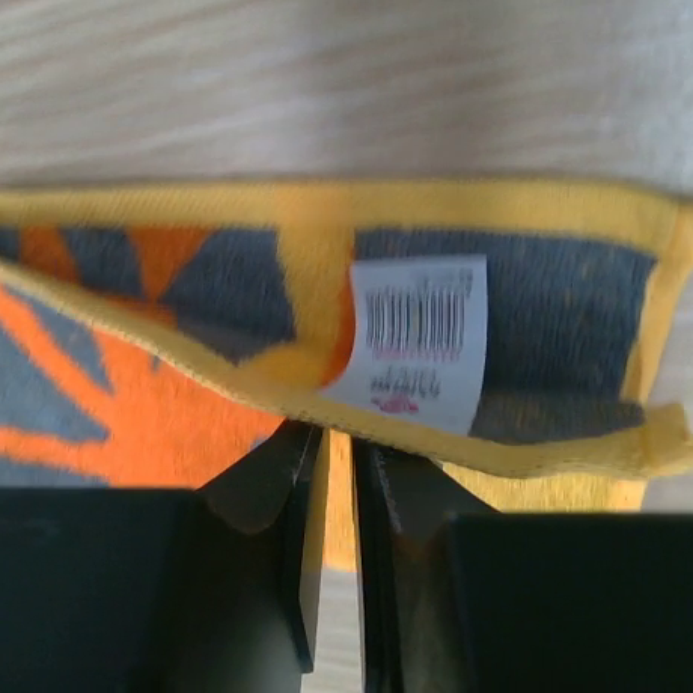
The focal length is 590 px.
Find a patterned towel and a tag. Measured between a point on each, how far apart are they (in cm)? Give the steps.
Patterned towel: pixel (124, 335), depth ≈ 14.3 cm
Tag: pixel (415, 369), depth ≈ 12.9 cm
Difference across the image ≈ 6.9 cm
Depth difference = 14.3 - 12.9 = 1.4 cm
Total distance = √(difference across the image² + depth difference²) = √(6.9² + 1.4²) = 7.0 cm
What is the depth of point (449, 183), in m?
0.12
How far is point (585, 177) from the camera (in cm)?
11.1
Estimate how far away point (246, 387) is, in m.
0.13
